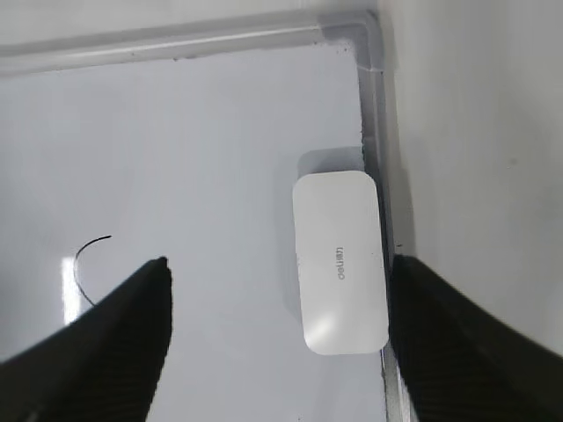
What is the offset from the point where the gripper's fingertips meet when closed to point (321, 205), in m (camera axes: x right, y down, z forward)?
(0.029, -0.018, 0.195)

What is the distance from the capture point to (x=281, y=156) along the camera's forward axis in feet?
1.134

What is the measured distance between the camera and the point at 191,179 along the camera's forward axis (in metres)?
0.352

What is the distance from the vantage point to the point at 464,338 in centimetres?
8.0

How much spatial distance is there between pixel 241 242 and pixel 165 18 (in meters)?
0.194

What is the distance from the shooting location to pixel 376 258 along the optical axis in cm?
31.0

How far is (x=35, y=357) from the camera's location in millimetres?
73

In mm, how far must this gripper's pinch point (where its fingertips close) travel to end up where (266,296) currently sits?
232

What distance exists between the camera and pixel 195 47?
0.352m

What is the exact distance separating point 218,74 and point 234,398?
10.26 inches

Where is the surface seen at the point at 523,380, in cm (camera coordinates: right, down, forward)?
(3.7, 2.8, 6.7)

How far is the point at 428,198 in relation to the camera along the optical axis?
33.8 cm

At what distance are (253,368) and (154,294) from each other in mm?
269

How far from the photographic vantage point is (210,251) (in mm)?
350

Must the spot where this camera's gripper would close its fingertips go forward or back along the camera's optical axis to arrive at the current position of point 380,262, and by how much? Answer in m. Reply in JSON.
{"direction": "forward", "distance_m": 0.189}

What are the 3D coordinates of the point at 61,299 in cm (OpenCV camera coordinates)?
(-18.5, 8.7, 36.2)

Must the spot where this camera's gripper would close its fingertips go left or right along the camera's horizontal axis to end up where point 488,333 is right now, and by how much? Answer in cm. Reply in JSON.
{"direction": "right", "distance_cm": 4.0}

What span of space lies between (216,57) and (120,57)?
0.081 m

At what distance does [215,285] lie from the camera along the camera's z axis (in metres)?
0.350

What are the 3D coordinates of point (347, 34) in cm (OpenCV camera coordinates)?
(5.0, -12.5, 33.8)

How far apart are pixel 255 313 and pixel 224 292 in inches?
1.18

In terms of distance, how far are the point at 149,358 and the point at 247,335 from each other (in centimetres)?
25.6
